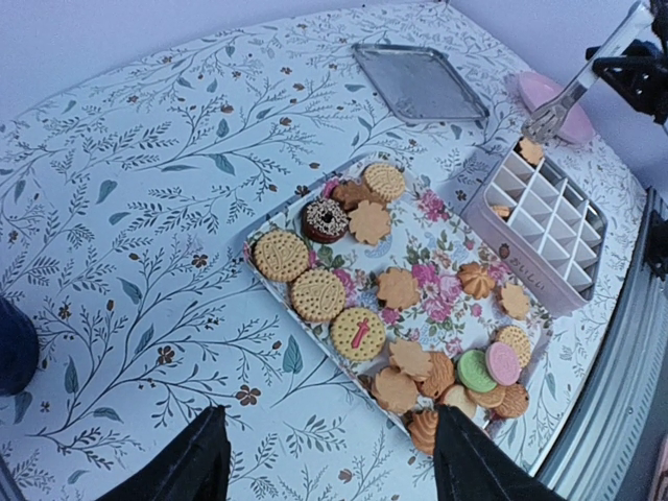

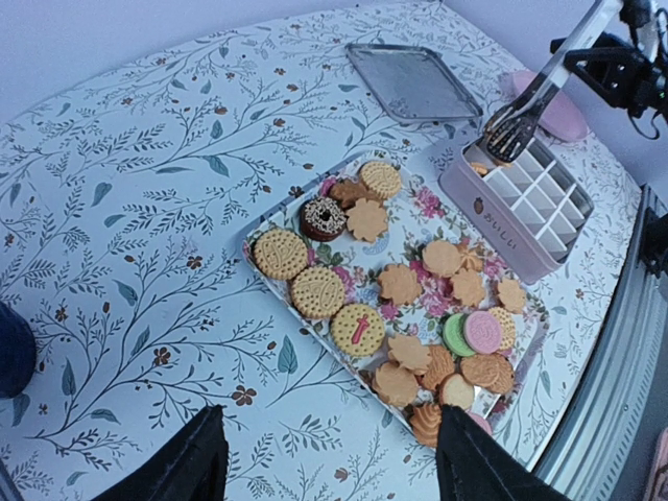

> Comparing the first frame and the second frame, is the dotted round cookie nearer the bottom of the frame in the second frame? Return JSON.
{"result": "no"}
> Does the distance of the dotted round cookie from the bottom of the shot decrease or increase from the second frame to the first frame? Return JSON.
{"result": "decrease"}
